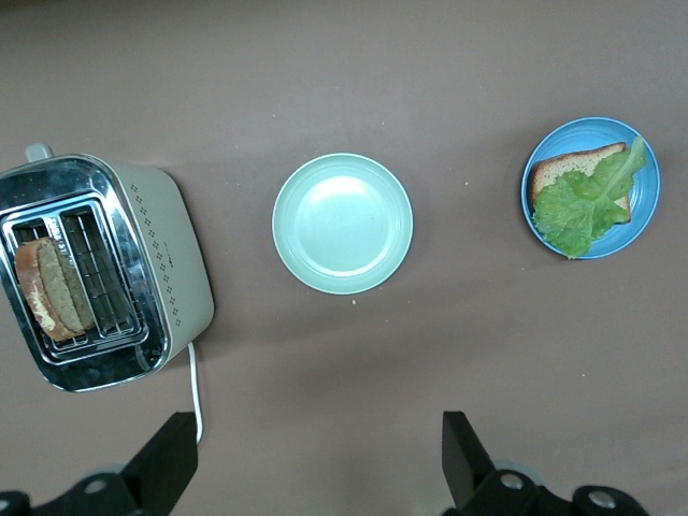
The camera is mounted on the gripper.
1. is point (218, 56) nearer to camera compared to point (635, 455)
Yes.
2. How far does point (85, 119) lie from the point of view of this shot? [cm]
58.6 cm.
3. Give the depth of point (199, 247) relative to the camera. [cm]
61.3 cm.
